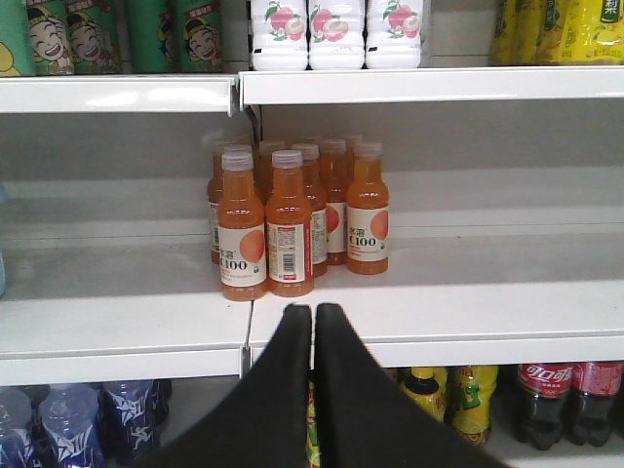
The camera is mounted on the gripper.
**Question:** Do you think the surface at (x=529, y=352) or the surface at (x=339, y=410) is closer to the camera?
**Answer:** surface at (x=339, y=410)

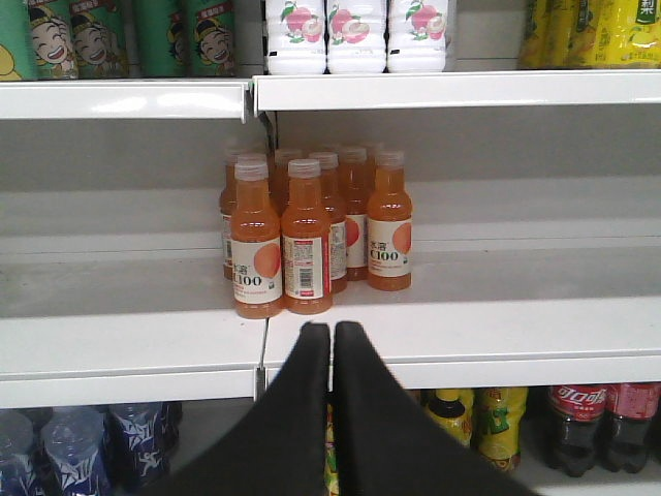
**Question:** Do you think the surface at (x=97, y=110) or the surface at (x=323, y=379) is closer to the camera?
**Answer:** surface at (x=323, y=379)

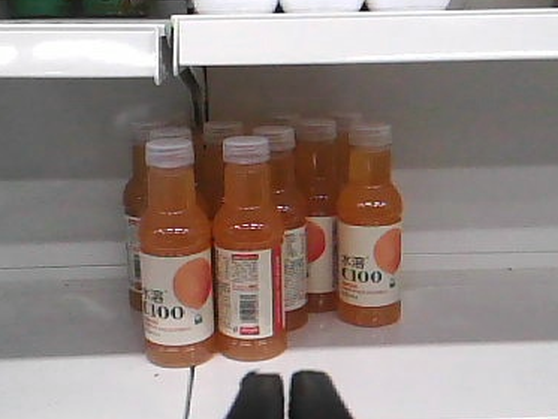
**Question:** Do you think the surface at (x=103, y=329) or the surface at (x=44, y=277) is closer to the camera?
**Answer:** surface at (x=103, y=329)

